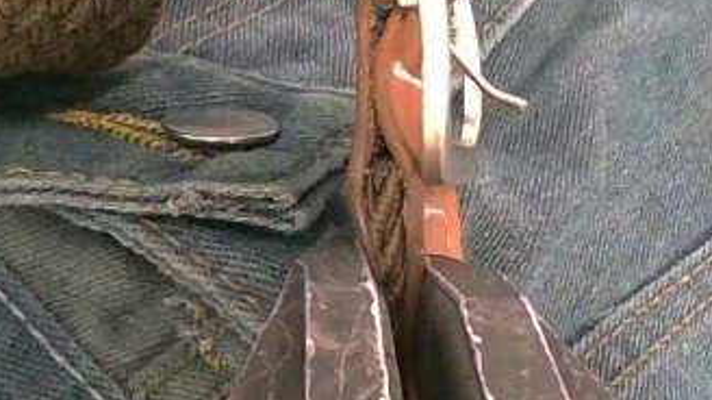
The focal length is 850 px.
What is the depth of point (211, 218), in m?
0.128
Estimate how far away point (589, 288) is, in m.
0.150
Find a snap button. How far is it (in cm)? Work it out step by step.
Position in the image: (222, 122)
Opposite edges: (168, 132), (279, 124)
Size in pixels = √((279 - 168)² + (132 - 124)²) = 111 px
Real size ≈ 1.8 cm
Depth = focal length × real size / size in pixels = 850 × 1.8 / 111 = 13.8 cm
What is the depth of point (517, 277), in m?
0.145
